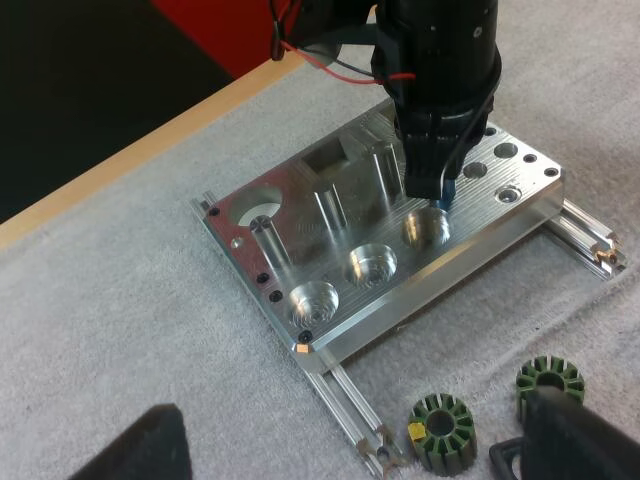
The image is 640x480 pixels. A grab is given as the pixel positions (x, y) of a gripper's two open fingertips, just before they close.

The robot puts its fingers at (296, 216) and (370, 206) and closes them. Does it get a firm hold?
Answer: Yes

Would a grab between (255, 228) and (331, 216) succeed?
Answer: No

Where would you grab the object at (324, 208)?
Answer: [[309, 221], [355, 204]]

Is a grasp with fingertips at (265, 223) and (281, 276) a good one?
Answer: Yes

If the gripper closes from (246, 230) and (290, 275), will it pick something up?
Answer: Yes

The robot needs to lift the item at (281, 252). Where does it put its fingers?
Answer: [[250, 260], [296, 237]]

